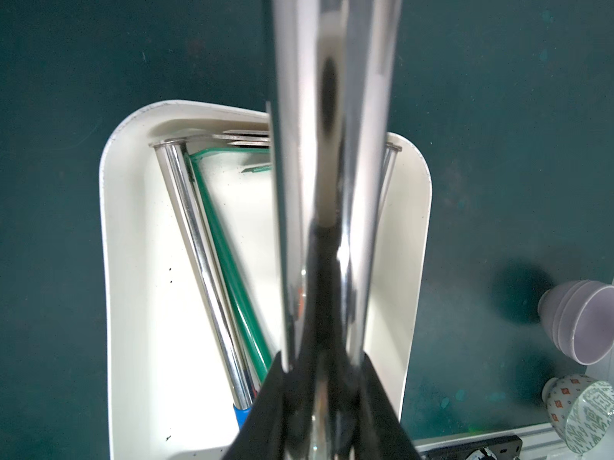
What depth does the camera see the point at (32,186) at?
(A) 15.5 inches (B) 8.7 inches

B

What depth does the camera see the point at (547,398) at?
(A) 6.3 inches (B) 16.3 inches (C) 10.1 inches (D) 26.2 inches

B

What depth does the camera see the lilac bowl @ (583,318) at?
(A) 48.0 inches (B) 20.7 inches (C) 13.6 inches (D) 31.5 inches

C

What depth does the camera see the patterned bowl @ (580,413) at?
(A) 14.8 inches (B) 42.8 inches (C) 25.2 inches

A

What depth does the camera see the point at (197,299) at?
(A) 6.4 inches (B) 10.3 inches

B

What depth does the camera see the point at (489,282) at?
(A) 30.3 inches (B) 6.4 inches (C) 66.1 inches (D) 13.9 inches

D

